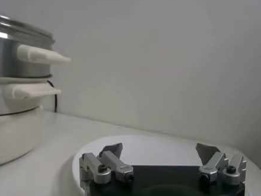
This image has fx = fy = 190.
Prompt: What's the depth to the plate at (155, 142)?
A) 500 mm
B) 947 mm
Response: A)

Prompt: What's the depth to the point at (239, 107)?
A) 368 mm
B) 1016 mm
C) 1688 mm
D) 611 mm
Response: D)

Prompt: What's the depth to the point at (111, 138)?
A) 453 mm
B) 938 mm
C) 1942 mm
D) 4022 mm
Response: A)

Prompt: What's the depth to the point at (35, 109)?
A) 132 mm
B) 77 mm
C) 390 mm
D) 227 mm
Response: C)

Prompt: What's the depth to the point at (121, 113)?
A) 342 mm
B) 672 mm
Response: B)

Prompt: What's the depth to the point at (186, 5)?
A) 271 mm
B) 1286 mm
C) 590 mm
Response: C)

